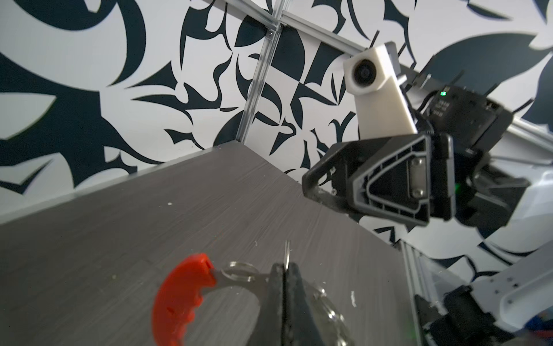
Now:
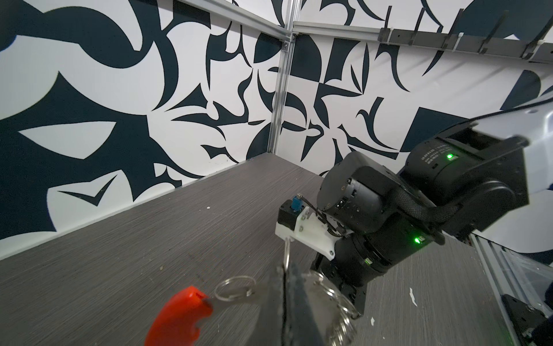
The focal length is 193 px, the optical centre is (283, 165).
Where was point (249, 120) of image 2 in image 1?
[221, 106]
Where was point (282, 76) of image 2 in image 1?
[263, 65]
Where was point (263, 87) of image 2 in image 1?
[241, 73]
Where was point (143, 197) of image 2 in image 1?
[87, 184]
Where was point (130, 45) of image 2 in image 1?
[83, 4]
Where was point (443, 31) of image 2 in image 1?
[415, 68]
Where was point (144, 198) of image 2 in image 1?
[88, 185]
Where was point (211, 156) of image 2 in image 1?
[174, 142]
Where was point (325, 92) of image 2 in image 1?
[303, 94]
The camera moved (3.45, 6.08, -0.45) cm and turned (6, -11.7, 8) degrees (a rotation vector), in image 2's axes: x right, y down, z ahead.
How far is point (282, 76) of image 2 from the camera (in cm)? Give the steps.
Match in image 1: (263, 65)
Lens distortion: small, but non-square pixels can throw off triangulation
Depth ≈ 75.8 cm
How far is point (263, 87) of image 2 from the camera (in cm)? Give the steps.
Match in image 1: (241, 73)
Lens distortion: small, but non-square pixels can throw off triangulation
Depth ≈ 71.7 cm
